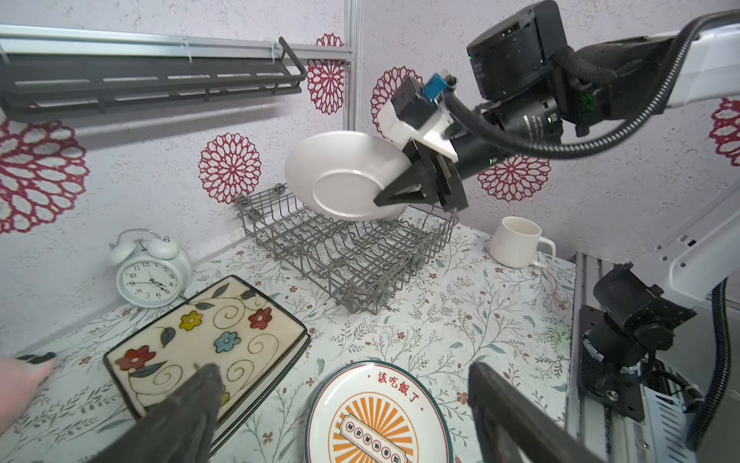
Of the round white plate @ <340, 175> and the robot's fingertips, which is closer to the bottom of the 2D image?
the robot's fingertips
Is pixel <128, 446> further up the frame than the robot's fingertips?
no
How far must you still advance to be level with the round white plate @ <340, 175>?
0.253 meters
